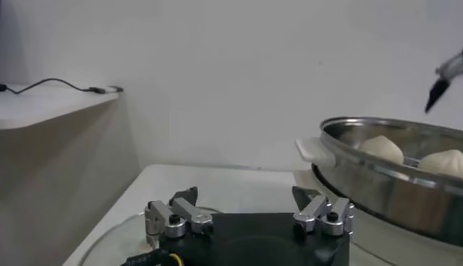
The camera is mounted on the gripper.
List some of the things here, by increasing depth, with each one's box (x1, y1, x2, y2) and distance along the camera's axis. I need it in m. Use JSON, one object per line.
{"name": "silver metal steamer pot", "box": [297, 117, 463, 246], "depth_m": 0.261}
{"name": "white steamed bun", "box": [417, 150, 463, 178], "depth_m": 0.378}
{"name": "white steamed bun", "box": [359, 135, 404, 164], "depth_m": 0.427}
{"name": "white shelf", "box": [0, 86, 118, 129], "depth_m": 0.467}
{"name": "black cable", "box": [0, 78, 123, 95], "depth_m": 0.568}

